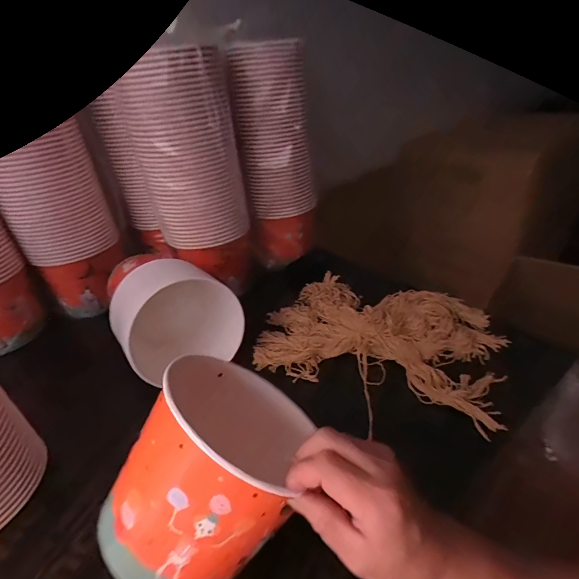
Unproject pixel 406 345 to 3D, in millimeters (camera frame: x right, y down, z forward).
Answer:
(174, 83, 538)

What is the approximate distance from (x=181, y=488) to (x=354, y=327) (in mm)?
375

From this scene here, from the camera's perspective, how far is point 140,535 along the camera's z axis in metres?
0.258

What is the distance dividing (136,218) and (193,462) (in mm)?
640

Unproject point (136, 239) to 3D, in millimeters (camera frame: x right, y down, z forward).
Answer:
(-332, -109, 785)

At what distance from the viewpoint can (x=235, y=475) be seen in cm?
23.4

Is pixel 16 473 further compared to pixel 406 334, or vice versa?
pixel 406 334

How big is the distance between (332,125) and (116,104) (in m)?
0.346

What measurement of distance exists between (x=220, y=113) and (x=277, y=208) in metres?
0.212

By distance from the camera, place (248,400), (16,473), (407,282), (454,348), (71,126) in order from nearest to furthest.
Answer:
(248,400) < (16,473) < (454,348) < (71,126) < (407,282)

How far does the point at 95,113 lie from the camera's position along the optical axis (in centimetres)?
63.6

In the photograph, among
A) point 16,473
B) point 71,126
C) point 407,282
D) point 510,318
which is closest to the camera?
point 16,473

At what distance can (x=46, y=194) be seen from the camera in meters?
0.610

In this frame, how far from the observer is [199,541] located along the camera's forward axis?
0.251 m

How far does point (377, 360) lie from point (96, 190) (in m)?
0.573

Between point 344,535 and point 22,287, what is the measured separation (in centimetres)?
70.4

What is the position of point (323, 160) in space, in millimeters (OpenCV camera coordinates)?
(64, -242, 676)

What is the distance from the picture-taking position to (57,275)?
2.233 feet

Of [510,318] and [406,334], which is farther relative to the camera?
[510,318]

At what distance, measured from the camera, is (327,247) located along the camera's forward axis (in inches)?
29.99

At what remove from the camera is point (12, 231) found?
2.076ft

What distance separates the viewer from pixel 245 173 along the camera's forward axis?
27.49 inches
